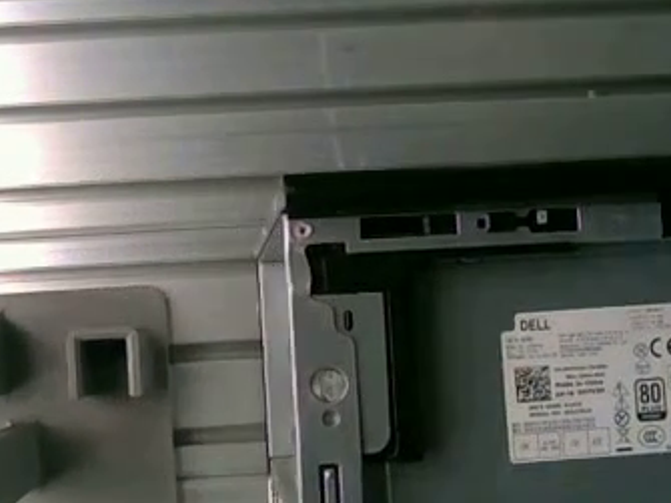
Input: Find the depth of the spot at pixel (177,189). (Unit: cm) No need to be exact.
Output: 38 cm.
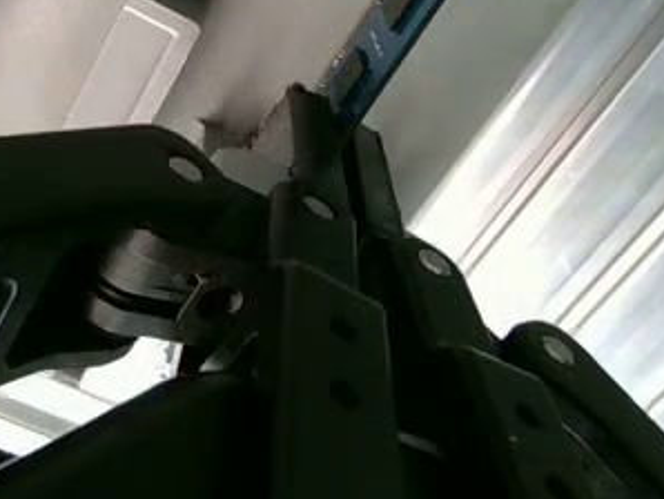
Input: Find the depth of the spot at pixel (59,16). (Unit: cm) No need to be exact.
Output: 20 cm.
